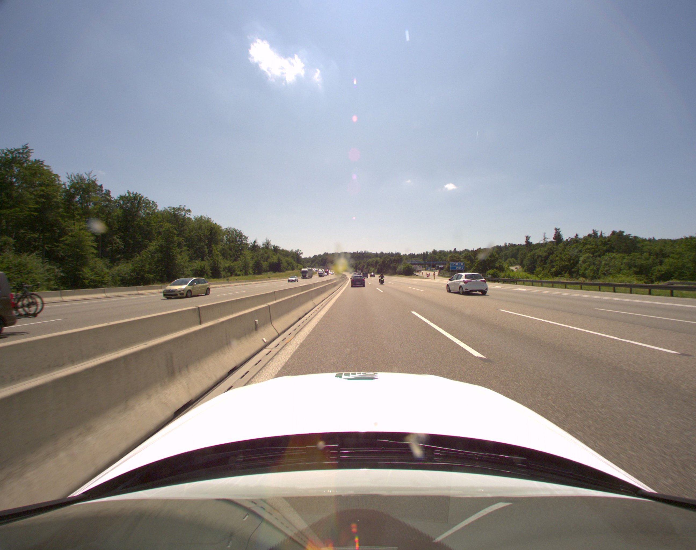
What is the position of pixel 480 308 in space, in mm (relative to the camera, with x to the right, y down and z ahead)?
(5377, 1443, 10980)

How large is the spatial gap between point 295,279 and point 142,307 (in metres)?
49.4

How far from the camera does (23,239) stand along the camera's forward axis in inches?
2412

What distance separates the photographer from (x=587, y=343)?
533 centimetres

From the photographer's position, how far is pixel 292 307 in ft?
28.9

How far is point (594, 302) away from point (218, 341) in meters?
15.4

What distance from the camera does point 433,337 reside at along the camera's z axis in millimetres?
6148

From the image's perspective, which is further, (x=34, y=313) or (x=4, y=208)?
(x=4, y=208)

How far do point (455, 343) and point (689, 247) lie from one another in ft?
336

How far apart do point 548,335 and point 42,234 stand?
297ft

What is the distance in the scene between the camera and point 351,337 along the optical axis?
6.29 meters

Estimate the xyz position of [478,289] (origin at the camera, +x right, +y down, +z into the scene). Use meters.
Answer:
(7.37, 0.92, 15.31)

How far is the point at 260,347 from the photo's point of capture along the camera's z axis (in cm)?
533

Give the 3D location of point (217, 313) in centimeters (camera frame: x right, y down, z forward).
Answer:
(-382, 110, 733)

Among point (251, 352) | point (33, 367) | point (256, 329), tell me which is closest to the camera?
point (33, 367)

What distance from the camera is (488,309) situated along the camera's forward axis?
1055cm

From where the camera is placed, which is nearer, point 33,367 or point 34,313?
point 33,367

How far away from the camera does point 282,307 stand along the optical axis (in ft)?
25.2

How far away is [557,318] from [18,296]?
638 inches

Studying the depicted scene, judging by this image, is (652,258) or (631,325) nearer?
(631,325)

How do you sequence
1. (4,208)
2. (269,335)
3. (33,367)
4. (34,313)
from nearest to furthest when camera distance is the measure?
(33,367) → (269,335) → (34,313) → (4,208)

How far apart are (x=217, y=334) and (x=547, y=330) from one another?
291 inches

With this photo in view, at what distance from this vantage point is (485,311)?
994 centimetres
